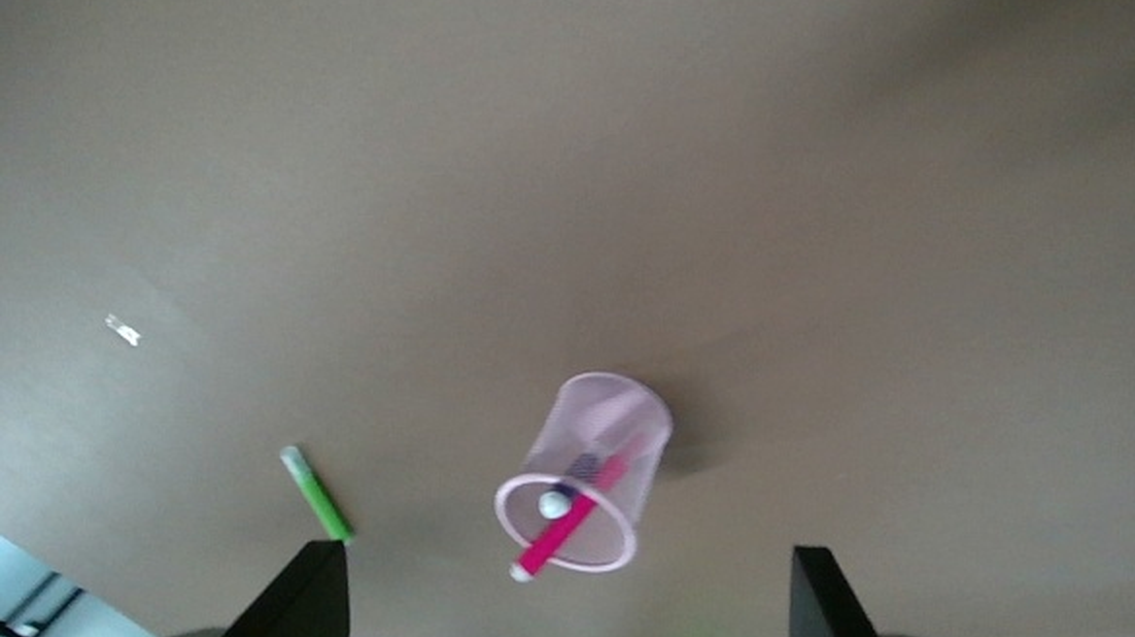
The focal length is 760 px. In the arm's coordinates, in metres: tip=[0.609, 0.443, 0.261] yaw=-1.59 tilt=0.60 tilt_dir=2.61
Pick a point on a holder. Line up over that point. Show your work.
Holder: pixel (605, 414)
Going straight down, the gripper lands at: (767, 111)
Gap right in the picture ≈ -0.077 m
Gap up in the picture ≈ -0.201 m
Picture right, in the arm's axes = (cos(yaw), sin(yaw)) = (cos(-1.59), sin(-1.59)) = (-0.019, -1.000)
Picture up, in the arm's axes = (-sin(yaw), cos(yaw)) = (1.000, -0.019)
Move = gap right * picture right + gap up * picture up = -0.077 * (-0.019, -1.000) + (-0.201) * (1.000, -0.019) = (-0.200, 0.081) m
New position = tip + move = (0.609, 0.443) + (-0.200, 0.081) = (0.409, 0.524) m
Distance to move = sqrt((-0.200)^2 + 0.081^2) = 0.216 m
Lined up before moving (within 0.02 m)? 0.216 >= 0.02, so no
